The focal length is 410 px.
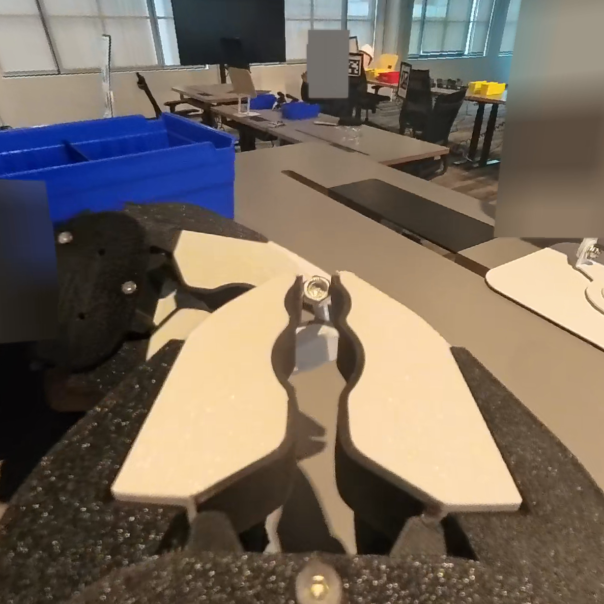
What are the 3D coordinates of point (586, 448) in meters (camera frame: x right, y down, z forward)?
(0.170, 0.087, 0.238)

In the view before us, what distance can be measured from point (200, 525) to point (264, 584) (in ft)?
0.045

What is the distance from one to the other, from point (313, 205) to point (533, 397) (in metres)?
0.388

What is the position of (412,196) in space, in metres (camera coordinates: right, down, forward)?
(0.165, -0.157, 0.600)

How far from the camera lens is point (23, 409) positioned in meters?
0.224

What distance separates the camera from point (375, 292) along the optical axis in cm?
11.1

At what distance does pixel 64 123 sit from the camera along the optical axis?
0.551 metres

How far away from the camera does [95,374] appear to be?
17.1cm

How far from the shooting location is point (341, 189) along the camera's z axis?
0.627 metres

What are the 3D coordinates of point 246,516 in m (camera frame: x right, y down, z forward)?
(-0.010, 0.037, 0.072)

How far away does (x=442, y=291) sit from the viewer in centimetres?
38.3

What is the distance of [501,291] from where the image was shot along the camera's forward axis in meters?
0.375

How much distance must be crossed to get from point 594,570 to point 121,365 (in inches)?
6.46

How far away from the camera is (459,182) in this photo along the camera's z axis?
422.1 centimetres

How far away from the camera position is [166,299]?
7.63 inches

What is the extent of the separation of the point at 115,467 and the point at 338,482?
0.038 metres
